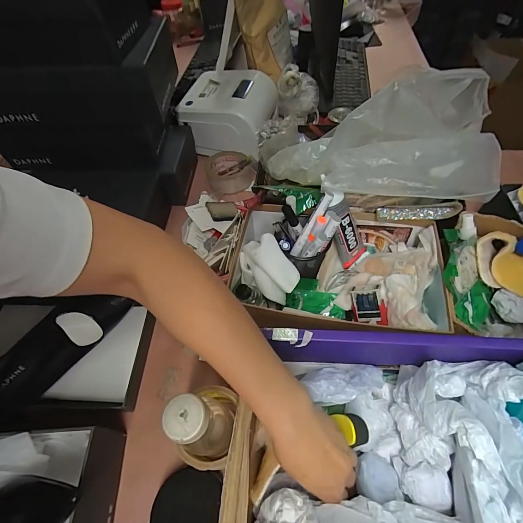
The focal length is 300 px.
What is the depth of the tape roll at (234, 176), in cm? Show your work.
Endpoints: (206, 173), (255, 173)
Real size ≈ 11.0 cm
Size in the image = 255 - 206 = 49 px
Depth = focal length × real size / size in the image = 300 × 11.0 / 49 = 67.3 cm
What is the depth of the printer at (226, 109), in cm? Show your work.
Endpoints: (176, 109), (275, 109)
Real size ≈ 23.5 cm
Size in the image = 275 - 176 = 99 px
Depth = focal length × real size / size in the image = 300 × 23.5 / 99 = 71.2 cm
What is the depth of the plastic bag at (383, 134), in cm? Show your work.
Endpoints: (266, 163), (500, 172)
Real size ≈ 33.4 cm
Size in the image = √((500 - 266)² + (172 - 163)²) = 234 px
Depth = focal length × real size / size in the image = 300 × 33.4 / 234 = 42.8 cm
